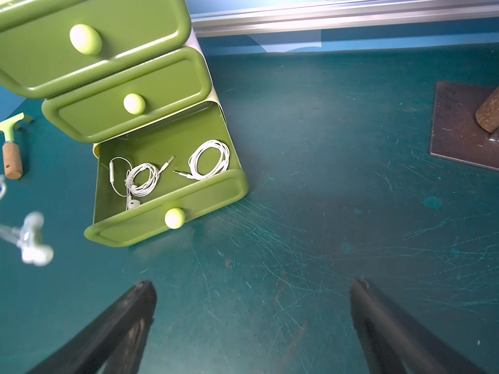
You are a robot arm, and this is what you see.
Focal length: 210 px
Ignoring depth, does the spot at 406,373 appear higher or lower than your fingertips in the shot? Lower
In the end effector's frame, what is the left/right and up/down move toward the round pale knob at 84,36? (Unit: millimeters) Left by 151 millimeters; up by 110 millimeters
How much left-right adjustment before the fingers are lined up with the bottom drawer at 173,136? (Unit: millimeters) Left by 135 millimeters
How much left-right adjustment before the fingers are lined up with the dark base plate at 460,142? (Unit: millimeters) Right by 295 millimeters
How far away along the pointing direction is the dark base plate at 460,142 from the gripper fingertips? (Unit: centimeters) 22.1 centimeters
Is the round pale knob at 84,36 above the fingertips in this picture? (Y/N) Y
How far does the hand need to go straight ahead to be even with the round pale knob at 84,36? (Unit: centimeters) 16.1 centimeters
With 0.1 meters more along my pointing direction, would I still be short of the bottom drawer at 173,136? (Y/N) Y
